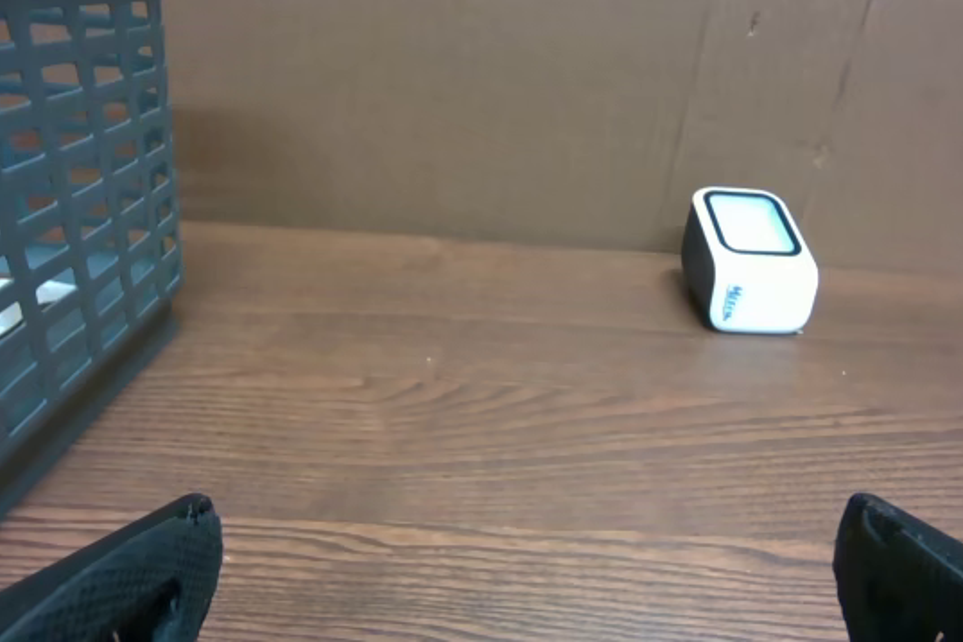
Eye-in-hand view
the white barcode scanner horizontal side vs hand ... Right.
the basket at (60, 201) left or right of hand ... Left.
gripper advance to level with the basket ... 20 centimetres.
end effector approach offset of the white barcode scanner ... 37 centimetres.
